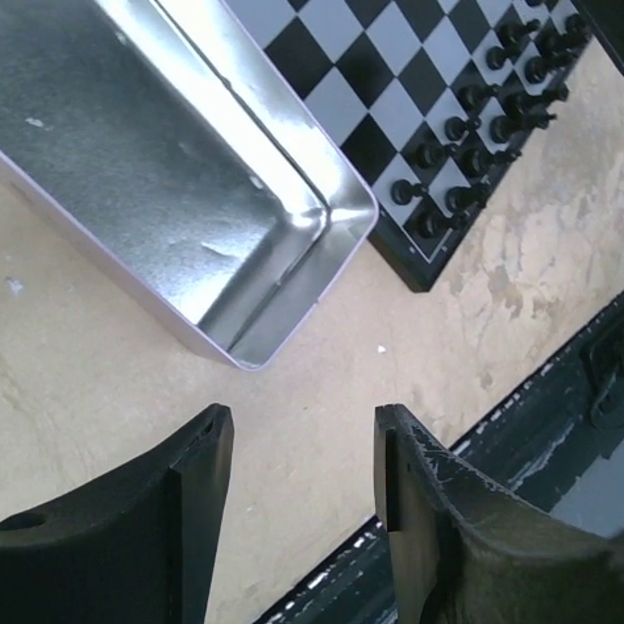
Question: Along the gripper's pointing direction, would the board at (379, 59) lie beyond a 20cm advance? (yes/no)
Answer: yes

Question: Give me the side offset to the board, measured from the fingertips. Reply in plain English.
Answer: The lateral offset of the board from the gripper fingertips is 3.1cm to the right.

